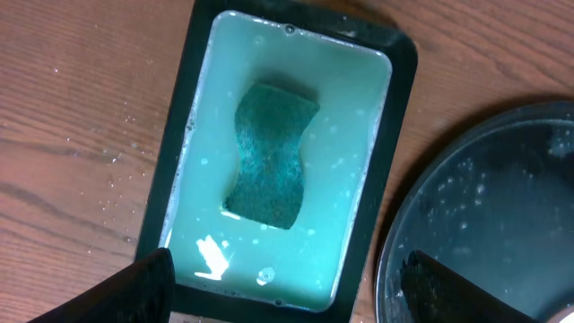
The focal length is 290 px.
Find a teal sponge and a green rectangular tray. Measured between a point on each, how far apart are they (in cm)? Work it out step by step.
Teal sponge: at (268, 154), depth ≈ 25.1 cm
Green rectangular tray: at (179, 133), depth ≈ 26.1 cm
Gap across the image ≈ 8.3 cm
Depth gap = 26.1 − 25.1 = 1.0 cm
Total distance = √(gap across the image² + depth gap²) = √(8.3² + 1.0²) = 8.4 cm
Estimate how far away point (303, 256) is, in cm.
27.8
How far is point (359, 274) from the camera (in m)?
0.280
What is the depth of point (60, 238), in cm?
26.7
